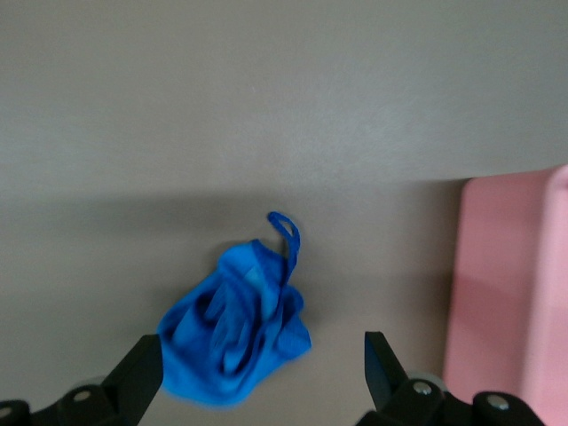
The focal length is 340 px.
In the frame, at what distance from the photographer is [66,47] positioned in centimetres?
25.2

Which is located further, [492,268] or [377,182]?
[377,182]

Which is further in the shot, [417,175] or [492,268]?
[417,175]

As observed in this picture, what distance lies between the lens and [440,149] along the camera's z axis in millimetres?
268

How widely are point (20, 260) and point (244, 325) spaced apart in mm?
190

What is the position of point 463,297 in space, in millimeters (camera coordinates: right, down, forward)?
(134, 63, 257)

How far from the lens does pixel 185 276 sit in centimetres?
27.6

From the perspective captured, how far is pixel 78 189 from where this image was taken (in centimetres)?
26.5

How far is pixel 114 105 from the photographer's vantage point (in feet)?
0.847

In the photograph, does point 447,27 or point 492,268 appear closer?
point 492,268

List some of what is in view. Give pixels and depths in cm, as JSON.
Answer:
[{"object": "wad", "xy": [232, 333], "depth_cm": 23.6}]

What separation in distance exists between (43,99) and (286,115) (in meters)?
0.183

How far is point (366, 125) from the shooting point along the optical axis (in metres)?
0.265

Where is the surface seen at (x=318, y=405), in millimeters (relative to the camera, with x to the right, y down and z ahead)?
(28, 163, 292)

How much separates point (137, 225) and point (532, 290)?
26.8 centimetres

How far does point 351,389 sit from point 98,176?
27.0cm

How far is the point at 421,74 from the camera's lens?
0.261 m

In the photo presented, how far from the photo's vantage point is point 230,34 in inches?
10.00
